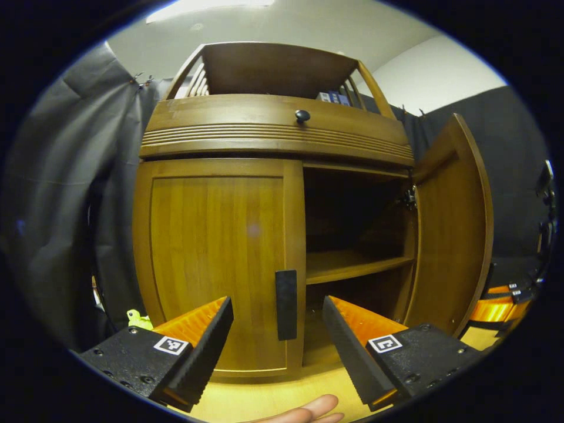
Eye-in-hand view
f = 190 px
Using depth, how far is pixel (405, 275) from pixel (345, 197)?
approx. 36.8 centimetres
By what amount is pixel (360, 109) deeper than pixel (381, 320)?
approx. 24.1 centimetres
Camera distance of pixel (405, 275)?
approx. 34.9 centimetres
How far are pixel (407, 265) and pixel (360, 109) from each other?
approx. 41.1 centimetres
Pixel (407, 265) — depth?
approx. 34.5 centimetres
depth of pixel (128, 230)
approx. 53.4 centimetres
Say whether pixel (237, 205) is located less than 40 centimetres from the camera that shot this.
yes
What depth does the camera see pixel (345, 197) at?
approx. 63.2 centimetres
